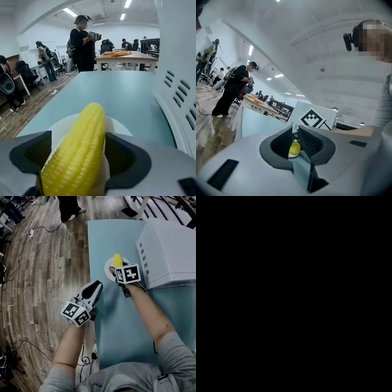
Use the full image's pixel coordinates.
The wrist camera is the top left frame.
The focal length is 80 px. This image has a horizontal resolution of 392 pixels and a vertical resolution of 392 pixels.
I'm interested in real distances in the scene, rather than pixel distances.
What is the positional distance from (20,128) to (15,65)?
91.40 inches

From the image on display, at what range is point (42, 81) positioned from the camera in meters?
2.491

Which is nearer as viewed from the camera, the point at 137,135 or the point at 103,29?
the point at 137,135

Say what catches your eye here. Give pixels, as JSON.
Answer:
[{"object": "corn cob", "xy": [78, 158]}]

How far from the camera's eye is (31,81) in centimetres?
180.1

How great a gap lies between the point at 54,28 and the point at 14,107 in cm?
445.6

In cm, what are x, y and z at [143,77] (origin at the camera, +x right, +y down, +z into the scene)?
(24.1, -10.2, 37.9)

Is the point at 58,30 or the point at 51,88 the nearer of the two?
the point at 51,88

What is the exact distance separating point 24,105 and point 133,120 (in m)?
2.277

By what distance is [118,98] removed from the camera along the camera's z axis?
0.250 meters

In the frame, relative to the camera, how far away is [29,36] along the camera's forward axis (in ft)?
5.322

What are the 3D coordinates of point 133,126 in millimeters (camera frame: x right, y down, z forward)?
(80, 62, 163)

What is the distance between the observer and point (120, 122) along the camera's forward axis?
0.572 feet

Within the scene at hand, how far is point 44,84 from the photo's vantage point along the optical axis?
7.567 ft

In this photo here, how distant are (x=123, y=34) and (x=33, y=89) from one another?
640.3 centimetres

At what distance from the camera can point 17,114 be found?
1120 mm

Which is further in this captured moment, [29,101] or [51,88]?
[51,88]

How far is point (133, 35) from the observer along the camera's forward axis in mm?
4348
